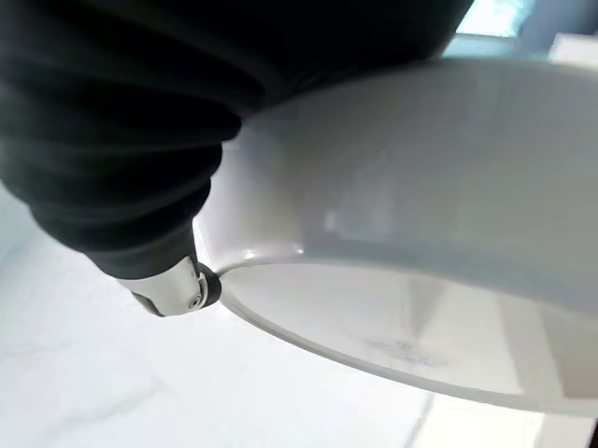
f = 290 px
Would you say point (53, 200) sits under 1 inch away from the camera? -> No.
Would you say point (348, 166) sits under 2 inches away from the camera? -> No.
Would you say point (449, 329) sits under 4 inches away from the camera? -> No.
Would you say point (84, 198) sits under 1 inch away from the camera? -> No.
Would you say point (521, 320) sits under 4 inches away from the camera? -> No.
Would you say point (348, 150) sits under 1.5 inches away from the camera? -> No.
